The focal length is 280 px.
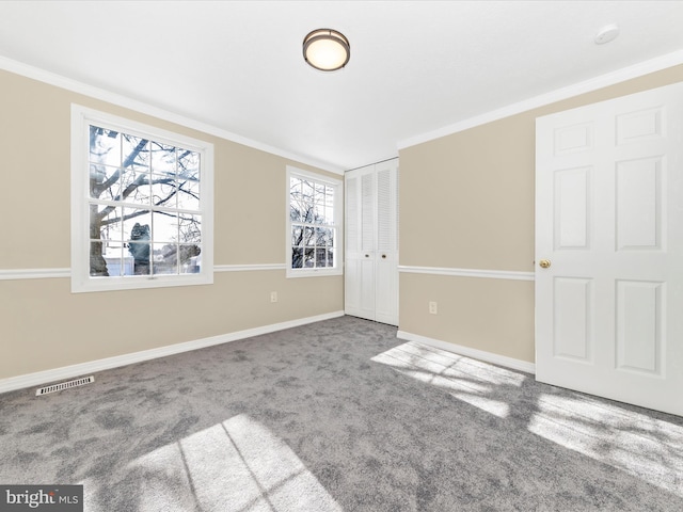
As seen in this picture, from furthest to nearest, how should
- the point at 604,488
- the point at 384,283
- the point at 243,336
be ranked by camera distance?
the point at 384,283, the point at 243,336, the point at 604,488

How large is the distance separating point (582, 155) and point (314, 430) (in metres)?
2.81

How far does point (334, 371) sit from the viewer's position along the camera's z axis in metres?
2.53

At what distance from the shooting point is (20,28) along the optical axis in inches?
72.5

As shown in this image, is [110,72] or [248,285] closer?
[110,72]

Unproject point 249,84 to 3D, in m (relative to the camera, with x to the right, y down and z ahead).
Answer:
(-0.79, -1.46, 2.40)

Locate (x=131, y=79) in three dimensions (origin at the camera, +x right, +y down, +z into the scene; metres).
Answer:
(-1.76, -1.48, 2.36)

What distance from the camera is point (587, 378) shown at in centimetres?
218

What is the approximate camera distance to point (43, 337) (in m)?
2.28

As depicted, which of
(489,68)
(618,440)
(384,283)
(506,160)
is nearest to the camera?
(618,440)

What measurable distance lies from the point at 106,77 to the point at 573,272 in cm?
415

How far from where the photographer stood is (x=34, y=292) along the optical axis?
2.26 meters

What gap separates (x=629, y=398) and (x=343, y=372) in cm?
212

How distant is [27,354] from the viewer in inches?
87.3

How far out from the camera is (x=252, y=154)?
3.63 metres

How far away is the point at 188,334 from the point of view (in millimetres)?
3086

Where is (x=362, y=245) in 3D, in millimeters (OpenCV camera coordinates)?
(341, -166, 4605)

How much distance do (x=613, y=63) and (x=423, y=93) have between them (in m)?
1.37

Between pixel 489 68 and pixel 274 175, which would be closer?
pixel 489 68

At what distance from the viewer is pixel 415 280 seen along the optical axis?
3.45m

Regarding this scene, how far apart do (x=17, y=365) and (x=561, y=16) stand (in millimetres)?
4513

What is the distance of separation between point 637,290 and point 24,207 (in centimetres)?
468

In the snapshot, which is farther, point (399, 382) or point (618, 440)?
point (399, 382)
